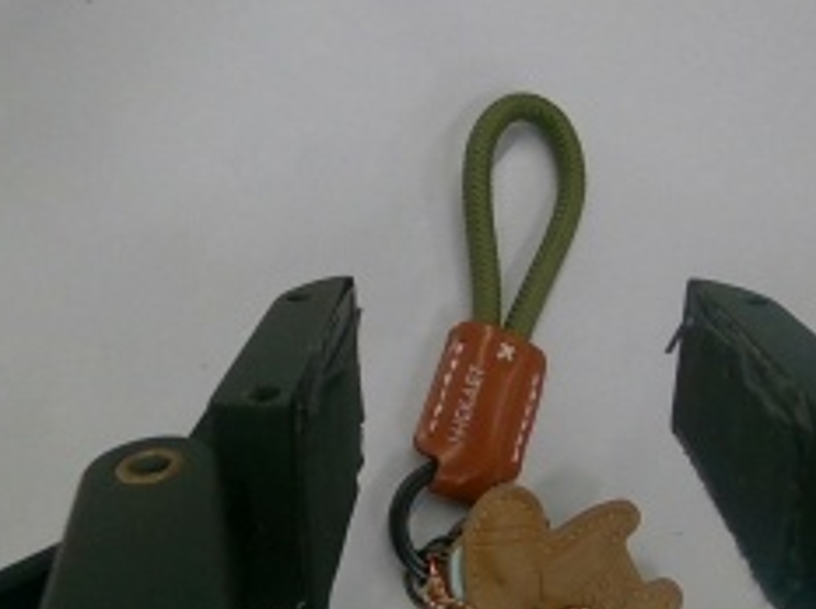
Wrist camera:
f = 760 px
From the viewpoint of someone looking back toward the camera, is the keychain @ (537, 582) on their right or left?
Left.
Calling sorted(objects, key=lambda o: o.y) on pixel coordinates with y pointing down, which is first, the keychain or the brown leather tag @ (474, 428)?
The brown leather tag.
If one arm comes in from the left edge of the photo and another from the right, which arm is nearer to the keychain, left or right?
Right.
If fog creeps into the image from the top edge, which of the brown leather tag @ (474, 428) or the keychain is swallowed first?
The brown leather tag.
